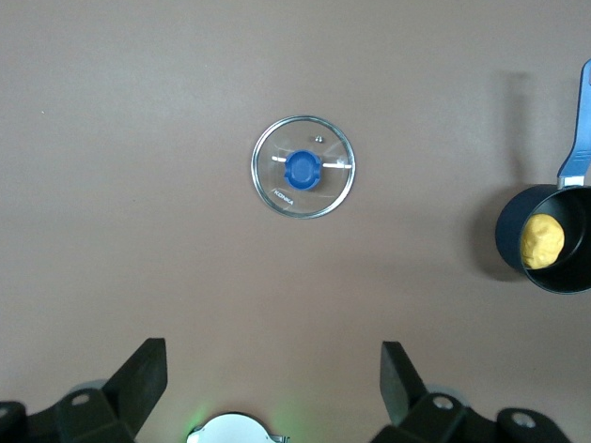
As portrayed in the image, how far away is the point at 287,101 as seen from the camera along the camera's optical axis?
59.6cm

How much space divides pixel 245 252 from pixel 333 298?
0.180m

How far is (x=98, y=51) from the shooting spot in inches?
23.11

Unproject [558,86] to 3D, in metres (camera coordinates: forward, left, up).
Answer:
(0.581, -0.424, 0.217)

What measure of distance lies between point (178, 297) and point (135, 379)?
576mm

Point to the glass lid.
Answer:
[303,168]

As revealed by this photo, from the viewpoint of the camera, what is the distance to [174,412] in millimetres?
716

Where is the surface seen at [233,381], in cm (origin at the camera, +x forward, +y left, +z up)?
(69.9, 12.0, -31.0)

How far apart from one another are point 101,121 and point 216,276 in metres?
0.327

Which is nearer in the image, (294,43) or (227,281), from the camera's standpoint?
(294,43)

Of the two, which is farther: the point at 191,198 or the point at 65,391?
the point at 65,391

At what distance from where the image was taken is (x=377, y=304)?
2.170 feet

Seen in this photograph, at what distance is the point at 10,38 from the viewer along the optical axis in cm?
58.6

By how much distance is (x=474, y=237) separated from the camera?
2.078 ft

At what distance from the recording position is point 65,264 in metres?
0.660

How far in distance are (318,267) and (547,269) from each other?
39.8 centimetres

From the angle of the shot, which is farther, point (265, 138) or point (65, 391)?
point (65, 391)

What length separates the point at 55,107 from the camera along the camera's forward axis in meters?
0.606
